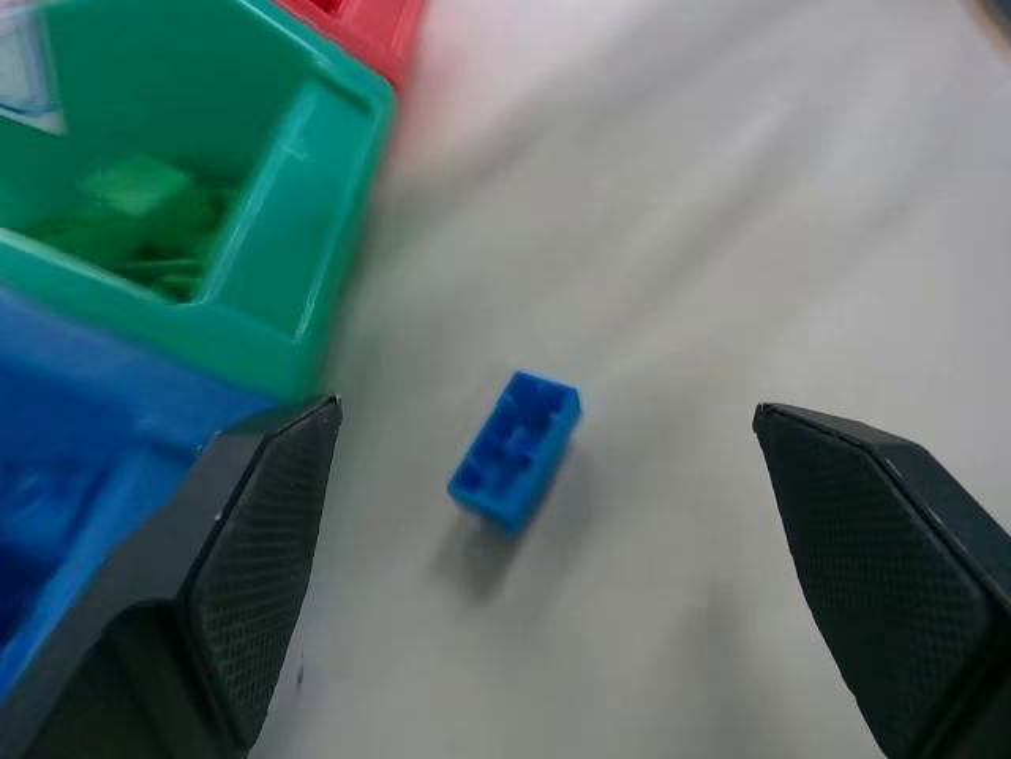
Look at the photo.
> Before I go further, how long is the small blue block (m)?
0.035 meters.
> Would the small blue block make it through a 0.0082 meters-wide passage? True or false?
False.
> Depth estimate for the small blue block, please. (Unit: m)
0.140 meters.
